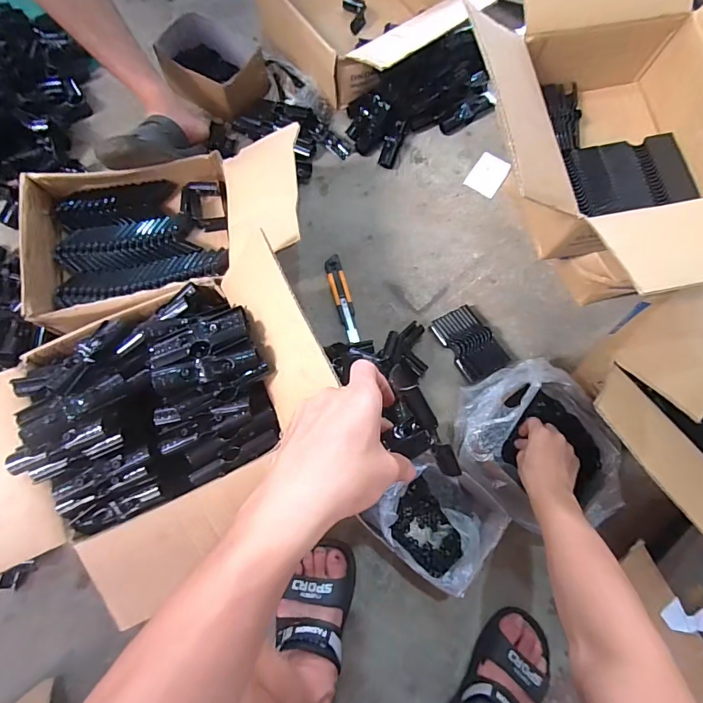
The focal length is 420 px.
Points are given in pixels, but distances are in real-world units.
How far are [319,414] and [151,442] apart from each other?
0.38m

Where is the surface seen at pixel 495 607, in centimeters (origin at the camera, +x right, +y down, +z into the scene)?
(23.1, 40.8, 66.3)

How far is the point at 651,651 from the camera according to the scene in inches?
13.10

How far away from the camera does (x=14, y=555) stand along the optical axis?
53.4cm

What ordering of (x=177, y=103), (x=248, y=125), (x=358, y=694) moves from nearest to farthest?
(x=358, y=694) < (x=177, y=103) < (x=248, y=125)

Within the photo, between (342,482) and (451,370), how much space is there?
53.7 cm

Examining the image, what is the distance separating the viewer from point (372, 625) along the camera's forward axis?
650 mm

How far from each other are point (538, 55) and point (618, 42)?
14.7cm

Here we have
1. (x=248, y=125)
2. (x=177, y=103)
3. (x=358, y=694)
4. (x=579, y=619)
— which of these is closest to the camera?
(x=579, y=619)

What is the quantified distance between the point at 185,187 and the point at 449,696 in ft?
3.15

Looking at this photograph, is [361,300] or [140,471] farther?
[361,300]

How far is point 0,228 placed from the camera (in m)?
0.80

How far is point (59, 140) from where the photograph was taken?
85.2 cm

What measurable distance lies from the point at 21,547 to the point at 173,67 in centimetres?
90.9

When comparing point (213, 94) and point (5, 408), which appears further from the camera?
point (213, 94)

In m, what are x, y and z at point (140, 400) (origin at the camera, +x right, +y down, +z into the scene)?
(-0.287, 0.067, 0.565)

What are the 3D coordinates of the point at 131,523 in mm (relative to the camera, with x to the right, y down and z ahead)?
(-299, 234, 564)

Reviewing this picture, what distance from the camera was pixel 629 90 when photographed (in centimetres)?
73.7

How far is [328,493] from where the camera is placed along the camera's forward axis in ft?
0.79

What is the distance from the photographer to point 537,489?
21.68 inches

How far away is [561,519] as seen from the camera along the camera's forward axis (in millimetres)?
483

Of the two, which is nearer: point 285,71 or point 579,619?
point 579,619

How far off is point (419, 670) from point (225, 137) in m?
1.05
